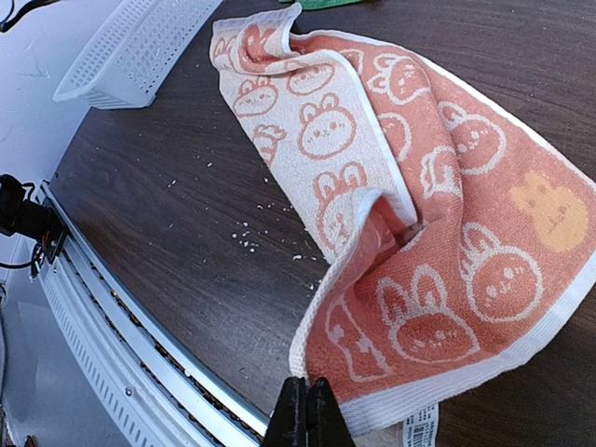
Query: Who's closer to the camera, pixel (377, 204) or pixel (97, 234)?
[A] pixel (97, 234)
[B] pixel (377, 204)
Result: B
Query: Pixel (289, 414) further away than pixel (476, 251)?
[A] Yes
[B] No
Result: B
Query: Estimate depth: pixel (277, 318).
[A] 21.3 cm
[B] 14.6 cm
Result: A
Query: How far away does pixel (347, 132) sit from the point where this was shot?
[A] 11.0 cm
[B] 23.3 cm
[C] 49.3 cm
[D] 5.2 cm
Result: B
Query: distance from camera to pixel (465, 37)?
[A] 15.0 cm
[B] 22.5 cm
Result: B
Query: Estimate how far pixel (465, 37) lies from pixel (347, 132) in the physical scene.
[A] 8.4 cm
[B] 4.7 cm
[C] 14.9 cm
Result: C
